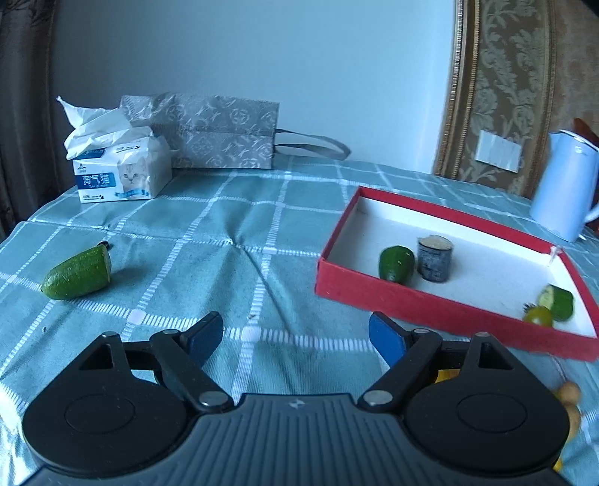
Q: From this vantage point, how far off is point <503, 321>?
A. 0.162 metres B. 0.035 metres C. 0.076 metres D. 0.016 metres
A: A
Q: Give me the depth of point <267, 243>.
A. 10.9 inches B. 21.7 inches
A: A
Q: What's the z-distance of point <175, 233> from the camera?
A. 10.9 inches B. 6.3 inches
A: A
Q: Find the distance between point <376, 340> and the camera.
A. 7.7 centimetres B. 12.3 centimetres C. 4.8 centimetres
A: B
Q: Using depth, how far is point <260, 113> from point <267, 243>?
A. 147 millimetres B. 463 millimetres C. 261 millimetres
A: C
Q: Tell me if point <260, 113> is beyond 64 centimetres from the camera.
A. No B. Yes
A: A
